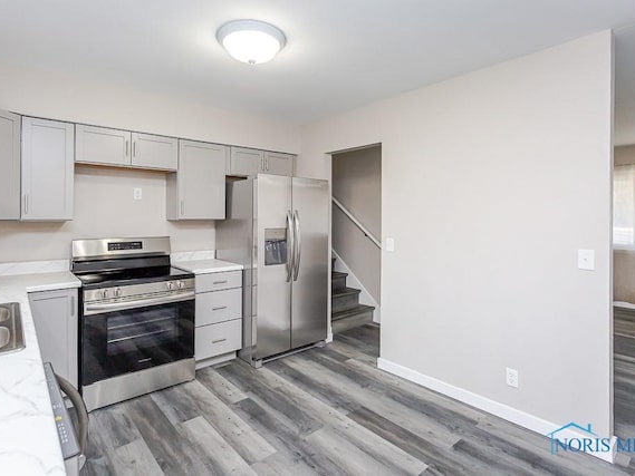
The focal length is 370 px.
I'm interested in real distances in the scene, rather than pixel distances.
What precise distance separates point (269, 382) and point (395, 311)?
1.24m

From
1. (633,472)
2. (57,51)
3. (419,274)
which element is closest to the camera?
(633,472)

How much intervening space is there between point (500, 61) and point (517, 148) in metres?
0.62

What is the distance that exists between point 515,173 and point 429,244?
828mm

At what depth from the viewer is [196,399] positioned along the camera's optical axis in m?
2.79

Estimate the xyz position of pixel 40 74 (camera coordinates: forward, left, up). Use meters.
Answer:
(2.71, 2.04, 1.21)

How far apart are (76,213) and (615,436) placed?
4.21 m

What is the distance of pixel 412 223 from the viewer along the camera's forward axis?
125 inches

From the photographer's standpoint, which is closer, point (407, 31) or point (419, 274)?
point (407, 31)

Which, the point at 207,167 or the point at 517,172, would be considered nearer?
the point at 517,172

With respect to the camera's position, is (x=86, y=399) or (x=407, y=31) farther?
(x=86, y=399)

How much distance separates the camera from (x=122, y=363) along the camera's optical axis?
2726 millimetres

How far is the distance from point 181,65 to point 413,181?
199 centimetres

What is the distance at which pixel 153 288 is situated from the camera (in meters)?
2.86

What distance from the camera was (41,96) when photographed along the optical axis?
2716 mm

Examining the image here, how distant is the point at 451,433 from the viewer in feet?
7.84

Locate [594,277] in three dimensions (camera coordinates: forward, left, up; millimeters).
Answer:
(2206, -1614, -228)

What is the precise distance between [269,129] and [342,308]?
7.66 feet

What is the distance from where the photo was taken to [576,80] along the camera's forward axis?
225 centimetres

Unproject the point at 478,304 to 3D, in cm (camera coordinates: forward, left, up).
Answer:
(275, -117, -49)

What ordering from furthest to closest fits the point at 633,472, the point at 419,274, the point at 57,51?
the point at 419,274
the point at 57,51
the point at 633,472

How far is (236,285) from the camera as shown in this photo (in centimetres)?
350

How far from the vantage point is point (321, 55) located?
8.17 feet
